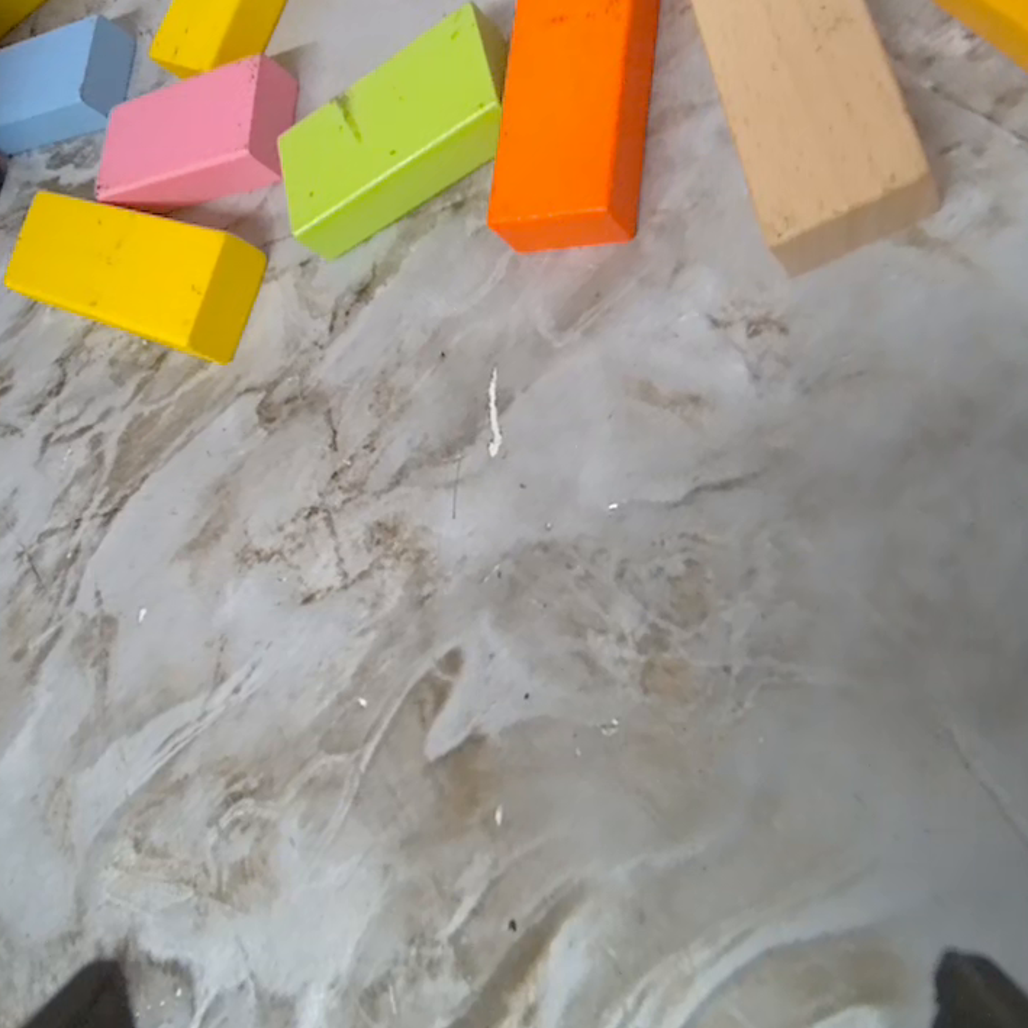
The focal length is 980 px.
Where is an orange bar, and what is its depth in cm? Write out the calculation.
Location: (582, 28)
Edge pixels: (516, 22), (655, 40)
Apparent span = √((655 − 516)² + (40 − 22)²) = 140 px
Real span ≈ 3.1 cm
Depth = focal length × real span / apparent span = 980 × 3.1 / 140 = 21.7 cm
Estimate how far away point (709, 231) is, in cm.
19.6
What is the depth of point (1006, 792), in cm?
14.9
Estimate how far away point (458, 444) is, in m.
0.21
